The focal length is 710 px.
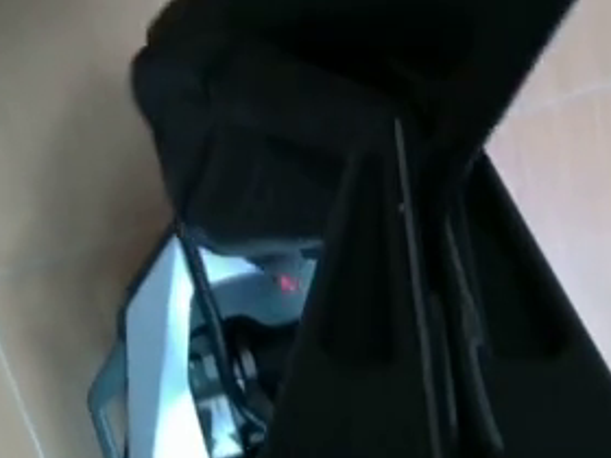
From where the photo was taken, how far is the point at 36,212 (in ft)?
3.973

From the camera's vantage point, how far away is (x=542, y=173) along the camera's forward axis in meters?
1.381

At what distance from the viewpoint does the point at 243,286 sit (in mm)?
1045

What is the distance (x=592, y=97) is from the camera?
1380 millimetres

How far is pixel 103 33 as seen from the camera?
46.51 inches

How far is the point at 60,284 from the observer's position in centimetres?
123.8

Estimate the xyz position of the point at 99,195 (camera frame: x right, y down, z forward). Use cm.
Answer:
(-34.4, -6.0, 122.7)

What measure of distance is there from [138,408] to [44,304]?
302 mm

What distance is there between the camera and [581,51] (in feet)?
4.464

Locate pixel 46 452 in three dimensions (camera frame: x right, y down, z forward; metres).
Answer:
(-0.435, 0.375, 1.272)

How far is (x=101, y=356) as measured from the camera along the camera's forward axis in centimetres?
127.0

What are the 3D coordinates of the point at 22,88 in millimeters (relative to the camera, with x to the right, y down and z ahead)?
(-453, -229, 1172)

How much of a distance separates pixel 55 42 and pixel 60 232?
311 mm

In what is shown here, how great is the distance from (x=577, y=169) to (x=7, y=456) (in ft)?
3.814

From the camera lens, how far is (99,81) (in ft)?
3.917

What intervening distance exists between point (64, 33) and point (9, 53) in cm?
8.9
